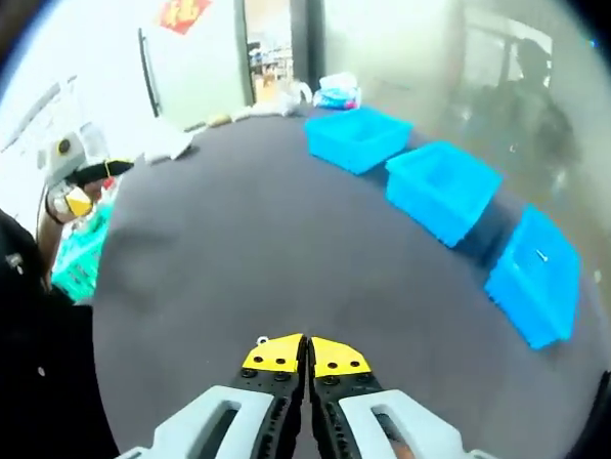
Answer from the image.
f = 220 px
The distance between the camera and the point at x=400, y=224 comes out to nine inches.
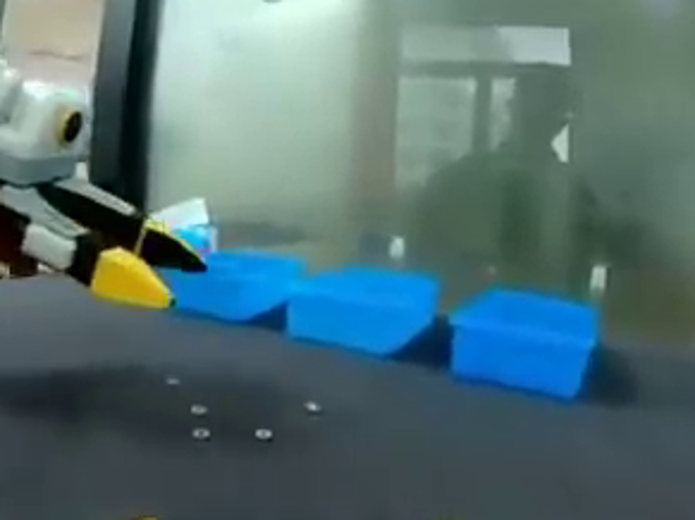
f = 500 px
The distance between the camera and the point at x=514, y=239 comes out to twenty-six inches.
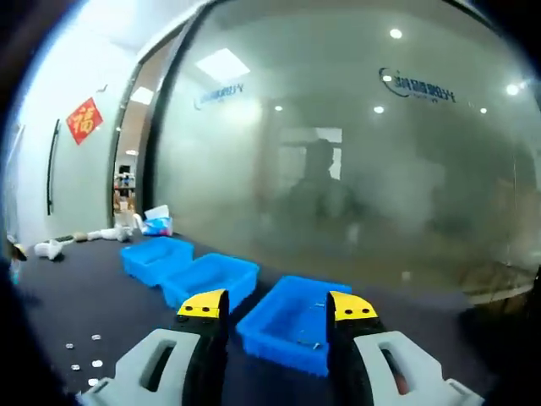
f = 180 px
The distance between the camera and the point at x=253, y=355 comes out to seven inches.
